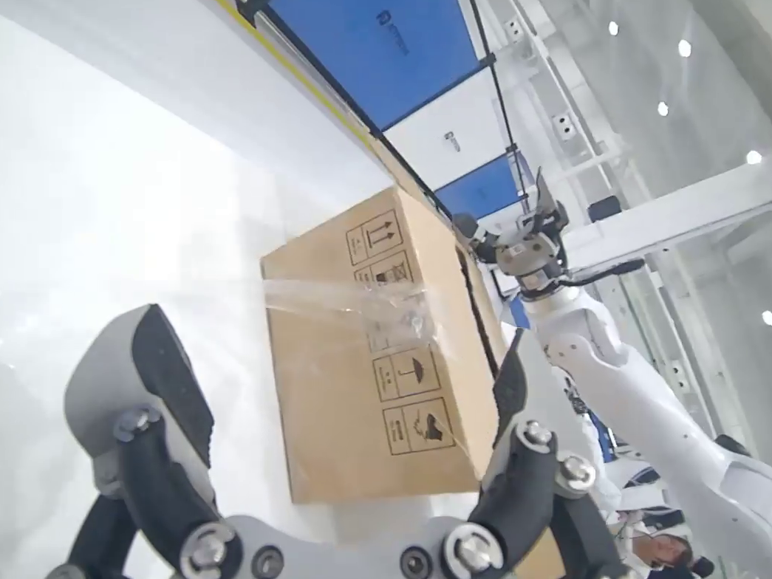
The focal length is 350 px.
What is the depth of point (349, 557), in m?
0.06
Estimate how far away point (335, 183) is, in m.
2.27
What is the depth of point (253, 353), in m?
0.32
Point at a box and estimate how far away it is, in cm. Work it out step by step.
Position in the image: (388, 346)
Endpoints: (369, 198), (405, 495)
Apparent size = √((405 − 369)² + (495 − 198)²) = 299 px
Actual size ≈ 22.9 cm
Distance = focal length × actual size / apparent size = 350 × 22.9 / 299 = 26.8 cm
